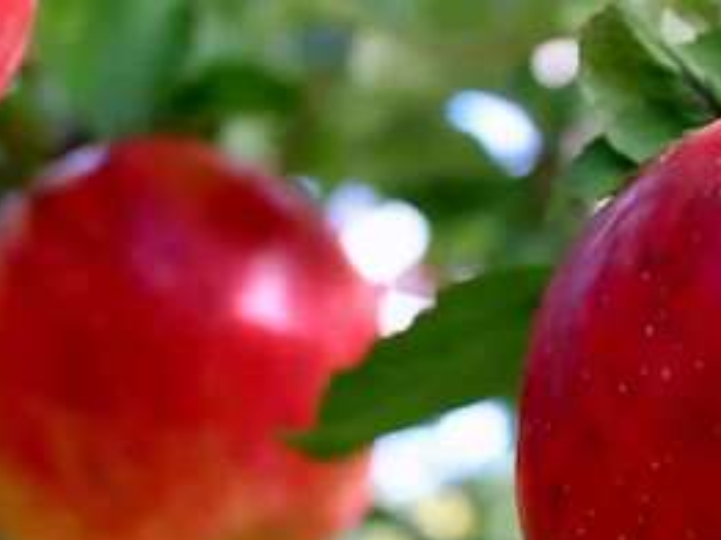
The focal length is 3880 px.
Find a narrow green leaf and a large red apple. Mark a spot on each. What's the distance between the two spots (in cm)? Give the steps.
Narrow green leaf: at (433, 365), depth: about 50.5 cm
Large red apple: at (158, 376), depth: about 62.8 cm
Offset in the image plane: about 4.1 cm
Depth offset = 62.8 - 50.5 = 12.3 cm
Distance = sqrt(offset in the image plane^2 + depth offset^2) = sqrt(4.1^2 + 12.3^2) = 13.0 cm
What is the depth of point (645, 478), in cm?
41.9
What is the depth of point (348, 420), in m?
0.523
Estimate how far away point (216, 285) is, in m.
0.632
